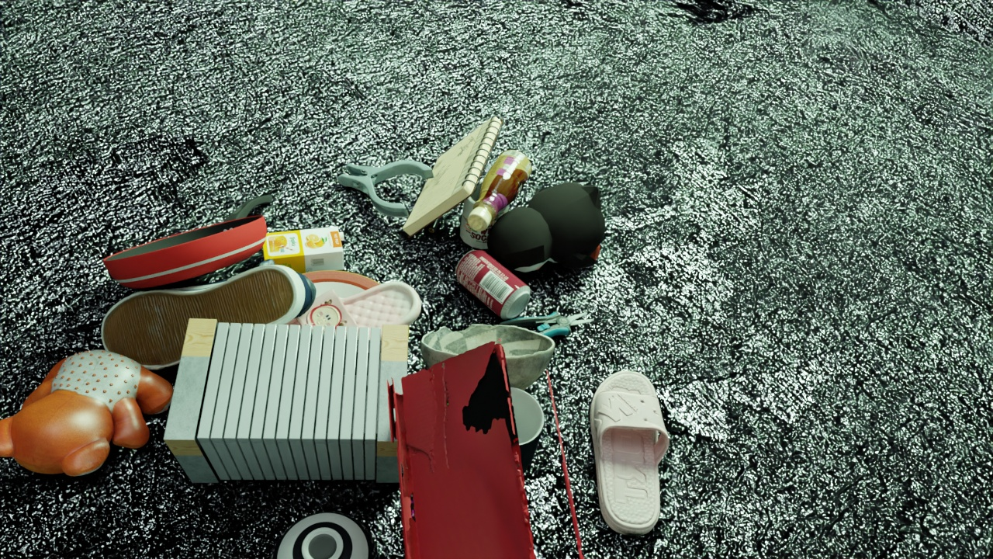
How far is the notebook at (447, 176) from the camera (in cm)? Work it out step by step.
Edges: (497, 117), (409, 236)
Real size across the view ≈ 25.1 cm
Size in the image = sqrt((497 - 409)^2 + (236 - 117)^2) = 148 px
Focal length ≈ 710 px
Distance = focal length * real size / size in the image = 710 * 25.1 / 148 = 120.4 cm
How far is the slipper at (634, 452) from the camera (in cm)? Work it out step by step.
Edges: (622, 371), (641, 534)
Real size across the view ≈ 21.4 cm
Size in the image = sqrt((641 - 622)^2 + (534 - 371)^2) = 164 px
Distance = focal length * real size / size in the image = 710 * 21.4 / 164 = 92.6 cm
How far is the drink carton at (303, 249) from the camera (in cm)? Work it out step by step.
Edges: (263, 254), (343, 248)
Real size across the view ≈ 12.5 cm
Size in the image = sqrt((343 - 263)^2 + (254 - 248)^2) = 80 px
Distance = focal length * real size / size in the image = 710 * 12.5 / 80 = 110.9 cm
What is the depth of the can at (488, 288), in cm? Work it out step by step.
Edges: (460, 259), (524, 311)
Real size across the view ≈ 12.7 cm
Size in the image = sqrt((524 - 460)^2 + (311 - 259)^2) = 82 px
Distance = focal length * real size / size in the image = 710 * 12.7 / 82 = 110.0 cm
